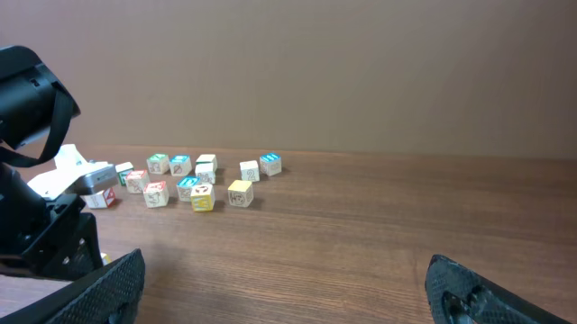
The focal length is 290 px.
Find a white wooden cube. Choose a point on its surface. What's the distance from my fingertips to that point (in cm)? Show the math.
Where the fingertips would meet: at (285, 268), depth ≈ 9.5 cm
White wooden cube: at (155, 189), depth ≈ 46.1 cm
Forward = object depth - fingertip depth = 46.1 - 9.5 = 36.6 cm
Right of the fingertips ≈ -20.6 cm
Down from the fingertips ≈ 1.0 cm
Distance = sqrt(forward^2 + right^2 + down^2) = sqrt(36.6^2 + (-20.6)^2 + 1.0^2) = 42.0 cm
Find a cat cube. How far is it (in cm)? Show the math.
Location: (241, 194)
Opposite edges: (240, 180), (240, 206)
Span in the image = 206 - 180 = 26 px
Actual span ≈ 4.1 cm
Depth = focal length * actual span / span in the image = 290 * 4.1 / 26 = 45.7 cm
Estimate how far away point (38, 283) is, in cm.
33.4
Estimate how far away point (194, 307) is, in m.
0.296
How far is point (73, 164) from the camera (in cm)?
31.6
